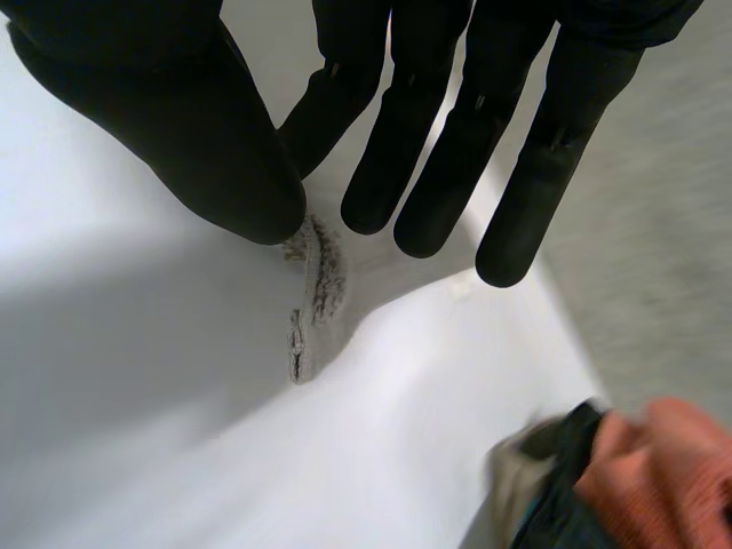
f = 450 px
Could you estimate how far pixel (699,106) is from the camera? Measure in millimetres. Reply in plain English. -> The distance between the lens and pixel (699,106) is 501 millimetres.
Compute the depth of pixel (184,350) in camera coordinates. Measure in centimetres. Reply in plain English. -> The camera sees pixel (184,350) at a depth of 21.1 centimetres.
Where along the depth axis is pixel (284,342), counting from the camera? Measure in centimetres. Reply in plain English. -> The depth of pixel (284,342) is 24.8 centimetres.
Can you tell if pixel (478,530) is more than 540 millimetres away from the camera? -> no
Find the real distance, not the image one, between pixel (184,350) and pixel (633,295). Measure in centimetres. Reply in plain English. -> Pixel (184,350) and pixel (633,295) sit about 56.1 centimetres from each other.
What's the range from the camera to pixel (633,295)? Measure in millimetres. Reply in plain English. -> The camera sees pixel (633,295) at a depth of 572 millimetres.
